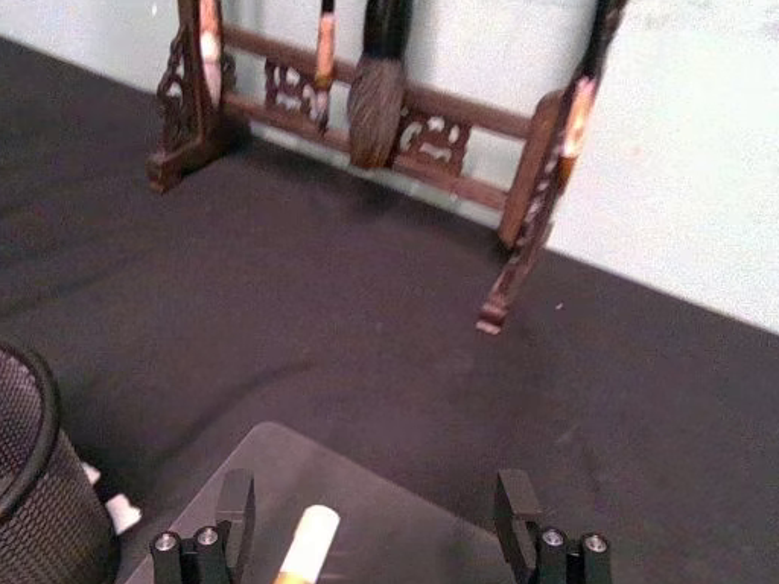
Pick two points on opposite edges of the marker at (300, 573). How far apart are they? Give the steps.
Real span: about 1.4 cm
Opposite edges: (282, 565), (317, 580)
Span in pixels = sqrt((317 - 282)^2 + (580 - 565)^2) = 38 px
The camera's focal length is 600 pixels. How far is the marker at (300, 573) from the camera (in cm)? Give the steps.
Depth = focal length * real span / span in pixels = 600 * 1.4 / 38 = 22.1 cm
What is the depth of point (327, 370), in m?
0.32
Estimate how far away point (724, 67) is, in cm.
29.6
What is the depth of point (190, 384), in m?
0.31
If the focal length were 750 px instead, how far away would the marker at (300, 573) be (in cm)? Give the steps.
Depth = focal length * real span / span in pixels = 750 * 1.4 / 38 = 27.6 cm
